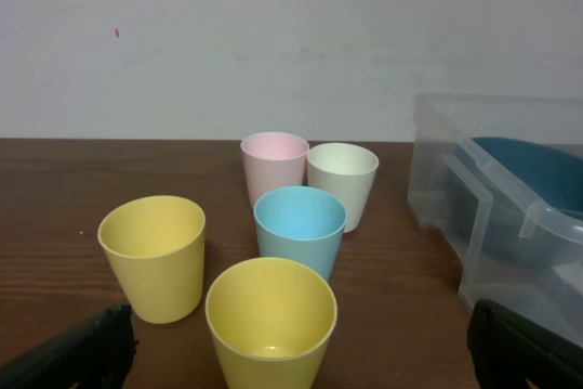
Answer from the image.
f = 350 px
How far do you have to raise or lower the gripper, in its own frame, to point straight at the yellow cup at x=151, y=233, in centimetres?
It's 8.5 cm down.
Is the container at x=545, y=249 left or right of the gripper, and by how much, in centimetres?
Maybe 17.2 cm to the right.
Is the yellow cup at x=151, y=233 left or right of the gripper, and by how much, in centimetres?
Maybe 11.9 cm to the left.
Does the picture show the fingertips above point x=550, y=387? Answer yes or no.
Yes.
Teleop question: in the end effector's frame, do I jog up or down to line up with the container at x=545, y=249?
Go down.
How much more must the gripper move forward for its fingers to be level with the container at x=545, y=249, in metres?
Close to 0.128 m.
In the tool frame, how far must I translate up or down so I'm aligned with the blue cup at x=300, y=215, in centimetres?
Shift 8.5 cm down.
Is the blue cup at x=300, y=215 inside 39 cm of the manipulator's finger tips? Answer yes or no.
yes
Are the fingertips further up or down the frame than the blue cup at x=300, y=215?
The fingertips are further down in the frame.
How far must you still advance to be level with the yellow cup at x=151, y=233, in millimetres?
Estimated 178 mm.
